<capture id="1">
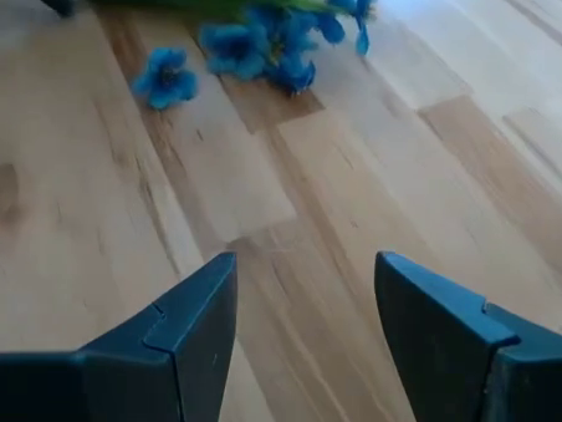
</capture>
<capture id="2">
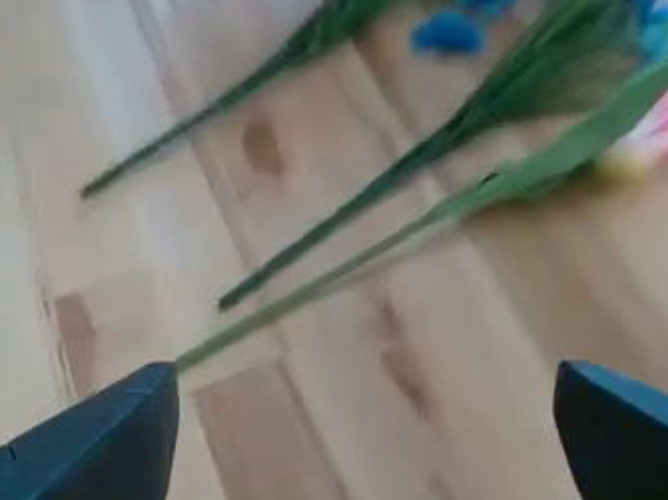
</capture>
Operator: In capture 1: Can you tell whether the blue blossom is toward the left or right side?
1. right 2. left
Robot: 2
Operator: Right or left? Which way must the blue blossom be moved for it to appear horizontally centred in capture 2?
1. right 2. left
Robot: 2
